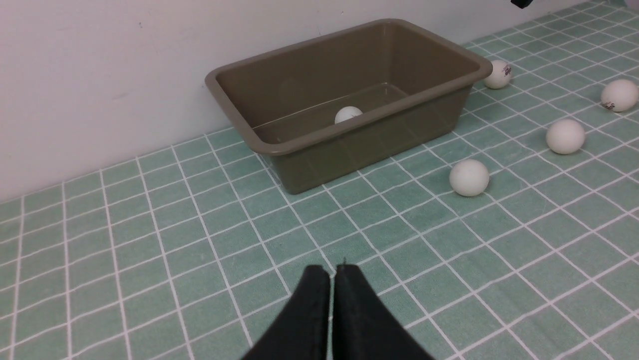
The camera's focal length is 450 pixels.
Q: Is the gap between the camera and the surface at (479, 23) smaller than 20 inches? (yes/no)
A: no
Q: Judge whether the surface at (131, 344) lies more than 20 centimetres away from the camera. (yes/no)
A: yes
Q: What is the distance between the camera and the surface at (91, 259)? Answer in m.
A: 0.487
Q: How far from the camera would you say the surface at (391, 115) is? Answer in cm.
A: 50.1
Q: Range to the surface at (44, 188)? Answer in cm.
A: 59.6
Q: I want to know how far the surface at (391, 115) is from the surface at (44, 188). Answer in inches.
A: 18.1
